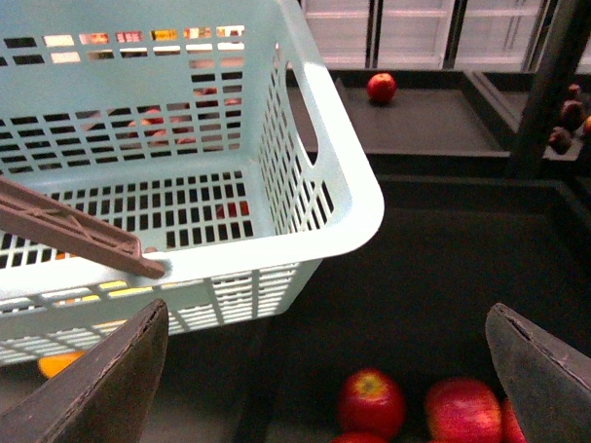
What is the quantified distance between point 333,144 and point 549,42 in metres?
0.62

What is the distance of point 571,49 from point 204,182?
62.5 cm

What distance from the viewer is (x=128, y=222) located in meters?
0.41

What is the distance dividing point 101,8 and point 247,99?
148 millimetres

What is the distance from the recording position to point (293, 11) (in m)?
0.33

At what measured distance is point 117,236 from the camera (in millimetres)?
172

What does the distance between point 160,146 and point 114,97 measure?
0.227 feet

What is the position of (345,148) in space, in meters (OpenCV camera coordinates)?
(0.030, -0.044, 0.237)

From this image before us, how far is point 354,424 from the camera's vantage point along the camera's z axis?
0.42 meters

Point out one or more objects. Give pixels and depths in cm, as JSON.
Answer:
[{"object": "basket", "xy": [335, 200], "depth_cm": 23.9}]

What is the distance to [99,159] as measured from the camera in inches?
17.06

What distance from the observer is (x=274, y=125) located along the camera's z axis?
0.36m

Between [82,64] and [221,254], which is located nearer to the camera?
[221,254]

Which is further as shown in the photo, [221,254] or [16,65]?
[16,65]

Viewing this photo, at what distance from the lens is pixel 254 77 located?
0.39 meters

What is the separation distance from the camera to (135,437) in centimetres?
8.3

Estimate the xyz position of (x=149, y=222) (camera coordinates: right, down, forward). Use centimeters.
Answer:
(-15.3, 0.1, 40.7)
